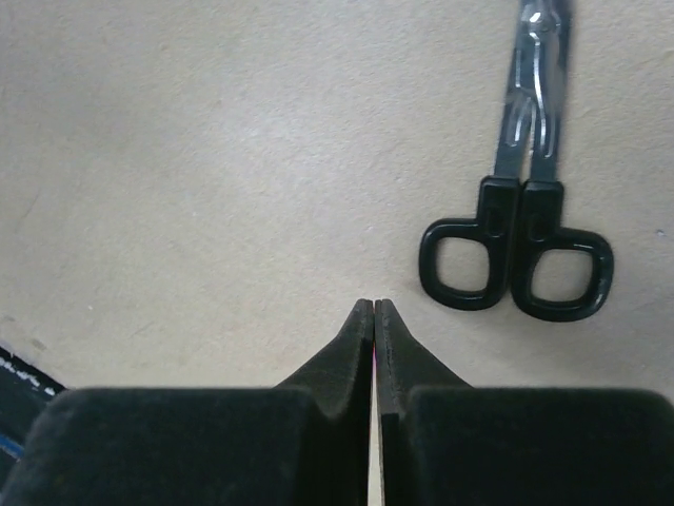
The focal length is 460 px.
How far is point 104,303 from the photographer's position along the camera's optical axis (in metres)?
0.223

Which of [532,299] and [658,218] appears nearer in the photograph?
[658,218]

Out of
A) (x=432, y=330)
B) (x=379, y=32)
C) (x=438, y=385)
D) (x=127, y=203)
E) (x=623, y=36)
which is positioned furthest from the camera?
(x=127, y=203)

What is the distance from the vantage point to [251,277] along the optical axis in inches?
7.47

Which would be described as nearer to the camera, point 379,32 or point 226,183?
point 379,32

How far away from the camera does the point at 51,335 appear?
24.6 cm

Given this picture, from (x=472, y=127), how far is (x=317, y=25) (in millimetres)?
58

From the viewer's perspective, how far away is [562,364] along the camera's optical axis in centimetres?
15.8

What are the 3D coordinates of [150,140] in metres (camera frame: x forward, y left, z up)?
(0.181, 0.071, 0.043)

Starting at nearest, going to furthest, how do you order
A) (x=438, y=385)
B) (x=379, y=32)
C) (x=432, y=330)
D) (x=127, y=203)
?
(x=438, y=385) < (x=379, y=32) < (x=432, y=330) < (x=127, y=203)

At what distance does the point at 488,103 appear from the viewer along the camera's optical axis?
0.445 ft

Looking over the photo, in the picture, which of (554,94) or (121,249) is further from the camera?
(121,249)

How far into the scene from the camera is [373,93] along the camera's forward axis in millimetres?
146

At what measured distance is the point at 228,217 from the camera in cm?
18.2

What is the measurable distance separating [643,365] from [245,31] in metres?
0.176

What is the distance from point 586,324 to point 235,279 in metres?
0.135

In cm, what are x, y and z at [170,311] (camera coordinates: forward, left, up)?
(21.2, 7.4, -2.6)

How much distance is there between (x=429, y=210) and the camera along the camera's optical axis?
15.4 cm

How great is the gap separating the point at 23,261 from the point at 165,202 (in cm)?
9.4

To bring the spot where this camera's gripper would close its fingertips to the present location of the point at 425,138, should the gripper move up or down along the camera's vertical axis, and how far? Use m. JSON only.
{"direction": "up", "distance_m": 0.054}

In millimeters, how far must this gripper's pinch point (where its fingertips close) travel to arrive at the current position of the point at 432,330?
35

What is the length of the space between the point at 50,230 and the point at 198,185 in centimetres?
8.5

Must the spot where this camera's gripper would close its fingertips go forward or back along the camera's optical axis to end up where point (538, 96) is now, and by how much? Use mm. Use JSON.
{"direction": "back", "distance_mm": 19}

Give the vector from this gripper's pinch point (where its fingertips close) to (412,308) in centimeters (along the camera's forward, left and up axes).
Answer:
(2.2, -1.6, -0.3)

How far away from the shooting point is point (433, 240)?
0.513ft

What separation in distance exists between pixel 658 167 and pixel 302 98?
4.43 inches

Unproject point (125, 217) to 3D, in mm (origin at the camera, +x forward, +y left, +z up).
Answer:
(199, 88, 15)
